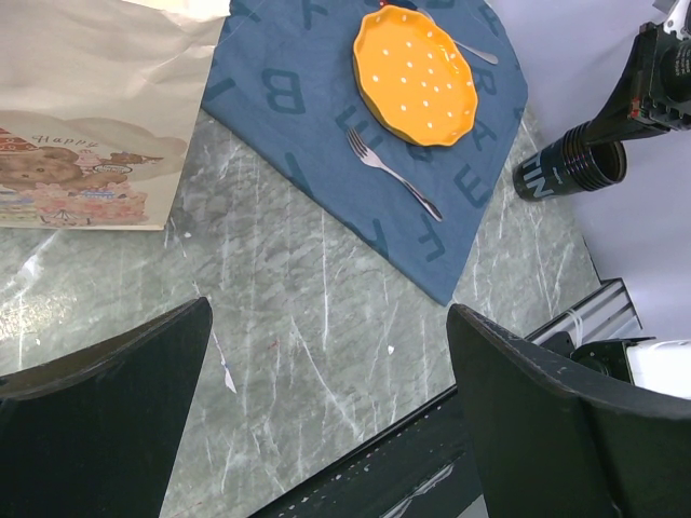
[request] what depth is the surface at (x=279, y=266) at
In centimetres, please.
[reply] 42.8
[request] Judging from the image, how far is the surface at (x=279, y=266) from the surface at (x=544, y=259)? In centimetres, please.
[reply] 41.7
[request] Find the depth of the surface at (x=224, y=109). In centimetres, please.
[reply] 42.4
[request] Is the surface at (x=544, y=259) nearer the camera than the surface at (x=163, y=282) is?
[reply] no
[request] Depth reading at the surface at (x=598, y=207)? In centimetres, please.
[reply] 70.2
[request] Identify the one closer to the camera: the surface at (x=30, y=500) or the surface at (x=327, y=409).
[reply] surface at (x=30, y=500)
